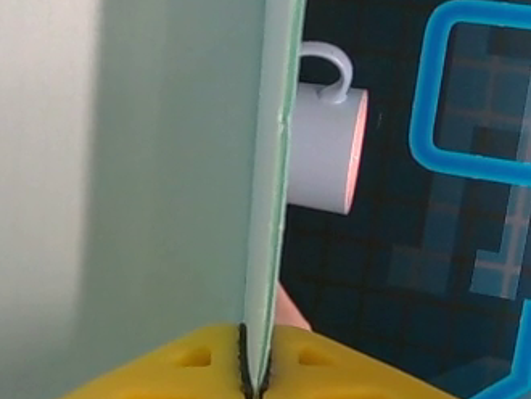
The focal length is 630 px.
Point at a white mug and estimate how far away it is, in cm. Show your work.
Location: (329, 116)
Edge pixels: (317, 209), (337, 49)
Span in the image = √((337 - 317)² + (209 - 49)²) = 161 px
True span ≈ 10.2 cm
Depth = focal length × true span / span in the image = 630 × 10.2 / 161 = 39.9 cm
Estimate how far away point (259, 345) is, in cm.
7.9
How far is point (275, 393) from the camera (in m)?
0.069
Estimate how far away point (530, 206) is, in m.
0.472
